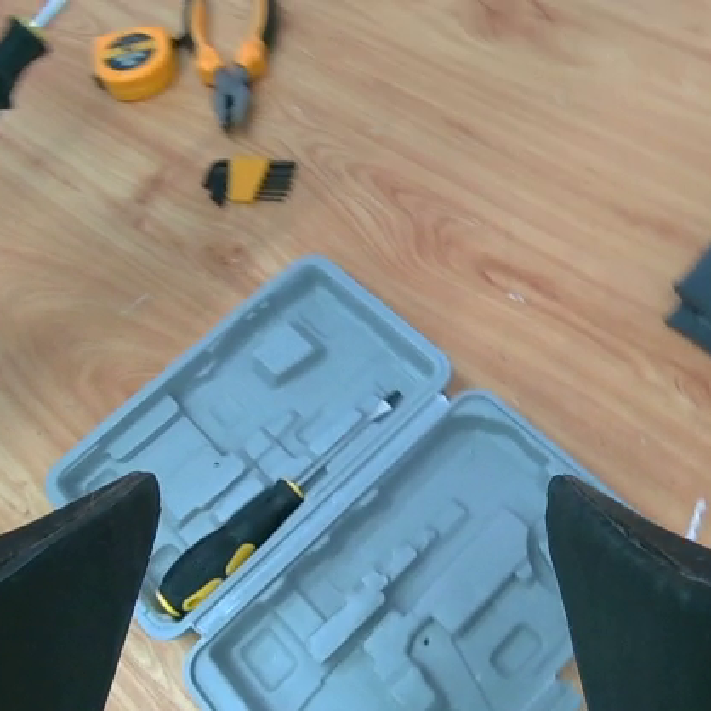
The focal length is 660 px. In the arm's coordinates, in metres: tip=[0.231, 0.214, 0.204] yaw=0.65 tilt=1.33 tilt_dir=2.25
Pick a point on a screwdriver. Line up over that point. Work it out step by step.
Screwdriver: at (218, 553)
Spot straight below the gripper: (404, 612)
Error right in the image ≈ -0.088 m
Error up in the image ≈ 0.027 m
Image right, in the arm's axes = (cos(yaw), sin(yaw)) = (cos(0.65), sin(0.65)) = (0.796, 0.605)
Image up, in the arm's axes = (-sin(yaw), cos(yaw)) = (-0.605, 0.796)
Move = error right * image right + error up * image up = -0.088 * (0.796, 0.605) + 0.027 * (-0.605, 0.796) = (-0.086, -0.032) m
Goal = tip + move = (0.231, 0.214) + (-0.086, -0.032) = (0.145, 0.182) m
Distance to move = sqrt((-0.086)^2 + (-0.032)^2) = 0.092 m
Lined up before the move (within 0.02 m)? 0.092 >= 0.02, so no
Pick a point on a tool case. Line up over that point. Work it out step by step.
Tool case: at (388, 647)
Spot straight below the gripper: (404, 612)
Error right in the image ≈ -0.007 m
Error up in the image ≈ -0.016 m
Image right, in the arm's axes = (cos(yaw), sin(yaw)) = (cos(0.65), sin(0.65)) = (0.796, 0.605)
Image up, in the arm's axes = (-sin(yaw), cos(yaw)) = (-0.605, 0.796)
Move = error right * image right + error up * image up = -0.007 * (0.796, 0.605) + (-0.016) * (-0.605, 0.796) = (0.004, -0.017) m
Goal = tip + move = (0.231, 0.214) + (0.004, -0.017) = (0.235, 0.197) m
Distance to move = sqrt(0.004^2 + (-0.017)^2) = 0.017 m
Lined up before the move (within 0.02 m)? 0.017 < 0.02, so yes
